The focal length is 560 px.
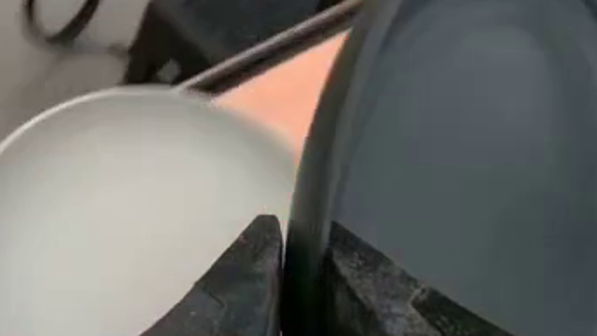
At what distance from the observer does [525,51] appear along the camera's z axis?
17.0cm

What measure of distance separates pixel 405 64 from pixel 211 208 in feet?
0.626

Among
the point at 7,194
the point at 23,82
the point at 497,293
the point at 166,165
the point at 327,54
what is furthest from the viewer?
the point at 23,82

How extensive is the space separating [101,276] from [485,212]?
7.15 inches

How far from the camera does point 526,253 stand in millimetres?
176

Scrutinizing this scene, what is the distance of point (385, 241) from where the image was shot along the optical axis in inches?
5.38

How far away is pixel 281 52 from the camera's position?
1.377 ft

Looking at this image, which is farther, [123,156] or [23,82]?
[23,82]

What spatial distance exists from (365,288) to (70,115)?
24.9cm

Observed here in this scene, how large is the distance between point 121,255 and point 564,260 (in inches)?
7.57

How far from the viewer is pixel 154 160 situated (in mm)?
307

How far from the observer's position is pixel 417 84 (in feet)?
0.469

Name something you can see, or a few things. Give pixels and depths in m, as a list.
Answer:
- white plate (101, 231): 0.274 m

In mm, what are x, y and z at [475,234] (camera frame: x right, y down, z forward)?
(48, 18, 161)

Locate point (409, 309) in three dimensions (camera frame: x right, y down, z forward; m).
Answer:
(0.013, 0.017, 0.070)

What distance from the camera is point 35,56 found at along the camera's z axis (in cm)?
130.2

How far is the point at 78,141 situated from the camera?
287mm
